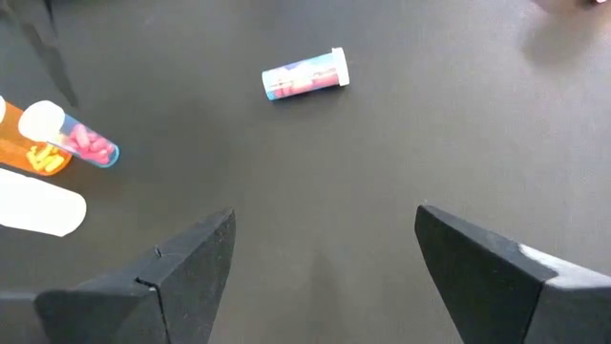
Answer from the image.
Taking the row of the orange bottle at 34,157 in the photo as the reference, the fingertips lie below it.
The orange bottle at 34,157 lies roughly 0.27 m from the fingertips.
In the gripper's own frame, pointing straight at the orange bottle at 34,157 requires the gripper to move down.
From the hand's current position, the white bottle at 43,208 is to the left.
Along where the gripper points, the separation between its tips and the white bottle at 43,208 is 0.09 m.
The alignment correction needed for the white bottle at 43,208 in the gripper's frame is 0.19 m left and 0.04 m down.
